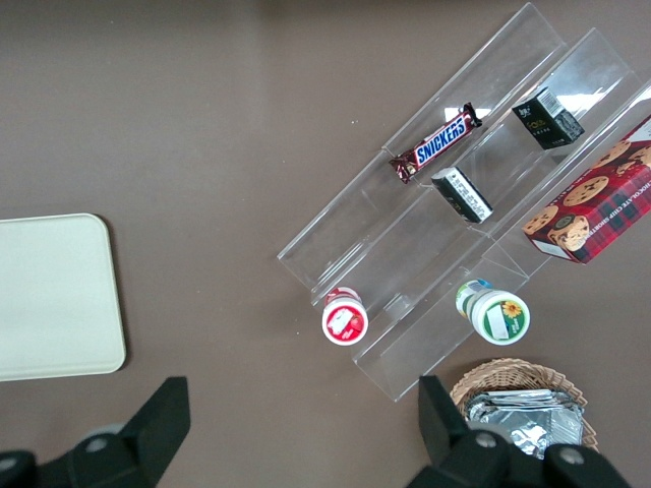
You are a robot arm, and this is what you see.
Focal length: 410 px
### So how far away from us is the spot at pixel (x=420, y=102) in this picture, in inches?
approximately 23.6 in

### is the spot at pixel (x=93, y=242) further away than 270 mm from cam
yes

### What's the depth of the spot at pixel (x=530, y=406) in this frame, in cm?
approximately 58.0 cm

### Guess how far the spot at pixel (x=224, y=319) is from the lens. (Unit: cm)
approximately 64.2 cm

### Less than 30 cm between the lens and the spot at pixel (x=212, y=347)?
no

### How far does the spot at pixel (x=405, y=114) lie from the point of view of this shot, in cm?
approximately 60.3 cm

